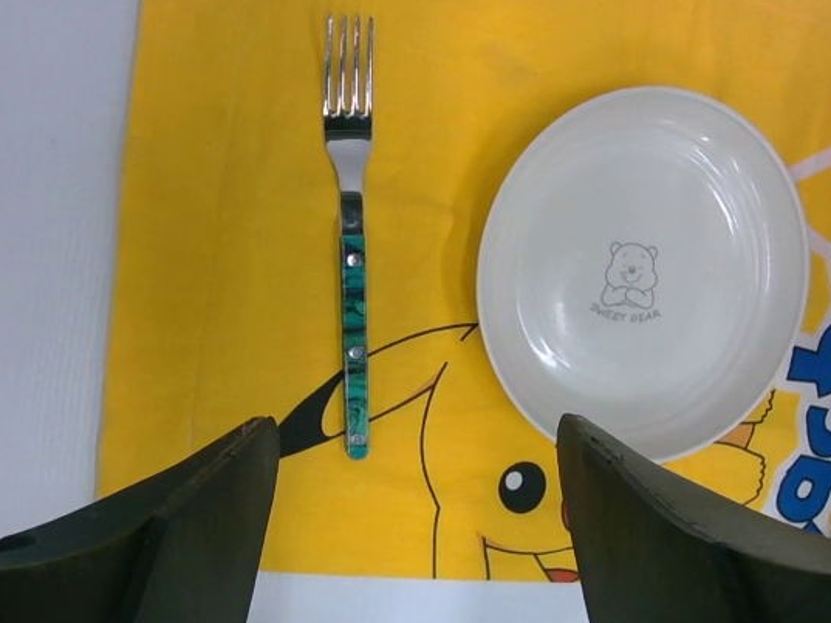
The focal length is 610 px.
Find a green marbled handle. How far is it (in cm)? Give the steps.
Position in the image: (350, 209)
Endpoints: (350, 192), (357, 458)
Apparent size = √((357 − 350)² + (458 − 192)²) = 266 px
True size ≈ 13.5 cm
Distance = focal length × true size / apparent size = 610 × 13.5 / 266 = 31.0 cm
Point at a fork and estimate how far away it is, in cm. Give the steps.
Position in the image: (347, 118)
Endpoints: (347, 20), (347, 452)
Apparent size = 452 − 20 = 432 px
True size ≈ 21.3 cm
Distance = focal length × true size / apparent size = 610 × 21.3 / 432 = 30.1 cm
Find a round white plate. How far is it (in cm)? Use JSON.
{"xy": [642, 279], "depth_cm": 33.9}
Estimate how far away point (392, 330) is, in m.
0.314
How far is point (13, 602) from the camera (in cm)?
5.3
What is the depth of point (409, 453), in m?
0.326
